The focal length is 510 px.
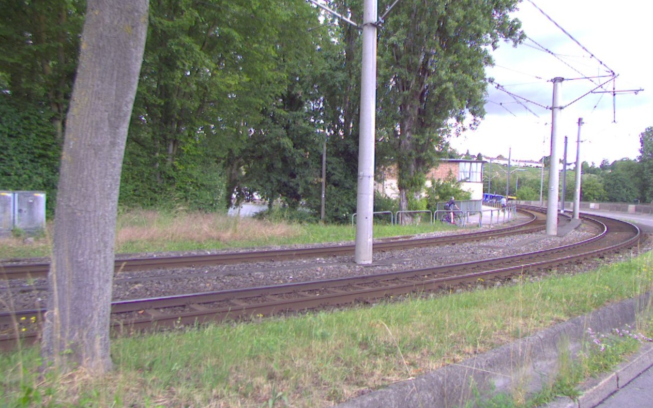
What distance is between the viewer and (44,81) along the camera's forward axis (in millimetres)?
15464

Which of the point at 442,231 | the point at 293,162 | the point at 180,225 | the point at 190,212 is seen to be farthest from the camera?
the point at 293,162

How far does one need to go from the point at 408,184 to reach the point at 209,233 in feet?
49.6

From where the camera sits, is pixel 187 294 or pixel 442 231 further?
pixel 442 231

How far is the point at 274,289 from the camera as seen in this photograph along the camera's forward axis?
8.47 meters

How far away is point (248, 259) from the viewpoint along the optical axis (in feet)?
37.8

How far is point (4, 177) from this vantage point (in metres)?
14.9

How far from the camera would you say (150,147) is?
1815 cm

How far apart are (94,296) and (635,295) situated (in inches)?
297

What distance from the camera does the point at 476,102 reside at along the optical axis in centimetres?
2841

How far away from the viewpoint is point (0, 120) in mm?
14689

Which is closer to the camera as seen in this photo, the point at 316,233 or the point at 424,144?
the point at 316,233

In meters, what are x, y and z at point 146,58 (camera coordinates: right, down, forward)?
(-1.08, -0.84, 3.07)

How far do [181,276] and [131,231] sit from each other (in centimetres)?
642

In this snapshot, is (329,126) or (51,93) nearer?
(51,93)

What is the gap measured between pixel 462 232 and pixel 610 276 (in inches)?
512

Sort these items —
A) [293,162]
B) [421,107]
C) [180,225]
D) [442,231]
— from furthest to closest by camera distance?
[421,107] → [293,162] → [442,231] → [180,225]

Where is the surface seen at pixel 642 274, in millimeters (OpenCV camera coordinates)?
(5308, 1135, 8608)

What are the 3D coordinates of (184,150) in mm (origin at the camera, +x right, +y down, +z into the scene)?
(-5153, -1871, 18648)

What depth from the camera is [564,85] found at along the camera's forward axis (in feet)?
71.5

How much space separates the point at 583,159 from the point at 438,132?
15.2 meters

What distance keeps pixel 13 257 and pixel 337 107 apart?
25483 mm

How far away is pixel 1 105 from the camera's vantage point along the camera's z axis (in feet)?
47.8
